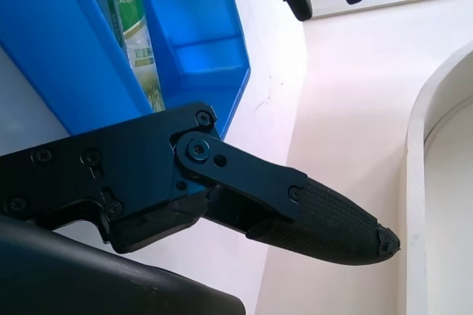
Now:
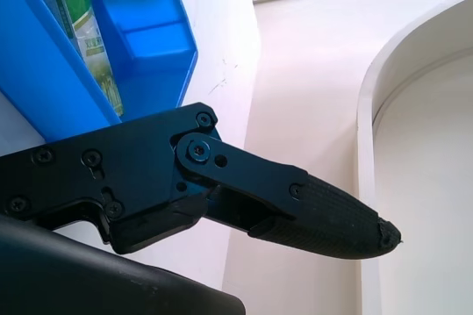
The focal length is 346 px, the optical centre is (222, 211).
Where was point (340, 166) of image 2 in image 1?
[384, 189]
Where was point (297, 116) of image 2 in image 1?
[340, 135]
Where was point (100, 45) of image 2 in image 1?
[150, 56]
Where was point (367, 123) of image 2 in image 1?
[417, 146]
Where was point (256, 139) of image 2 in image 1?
[299, 157]
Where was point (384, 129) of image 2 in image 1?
[435, 152]
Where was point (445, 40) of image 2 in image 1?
out of view
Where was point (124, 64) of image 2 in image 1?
[173, 79]
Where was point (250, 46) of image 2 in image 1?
[297, 62]
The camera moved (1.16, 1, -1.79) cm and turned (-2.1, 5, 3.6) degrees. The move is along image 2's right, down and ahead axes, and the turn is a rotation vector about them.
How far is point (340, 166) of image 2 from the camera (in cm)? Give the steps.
Match in image 1: (384, 189)
Lens distortion: small
Corrected for the turn = (384, 189) rotated by (2.1, -5, -3.6) degrees = (347, 168)
Shift in x = 347 − 340 = 7 px, too small to triangulate
Estimated depth ≈ 73.3 cm
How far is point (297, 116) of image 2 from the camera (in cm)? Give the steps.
Match in image 1: (340, 135)
Lens distortion: small
Corrected for the turn = (340, 135) rotated by (2.1, -5, -3.6) degrees = (303, 117)
Shift in x = 303 − 297 = 6 px, too small to triangulate
Estimated depth ≈ 81.1 cm
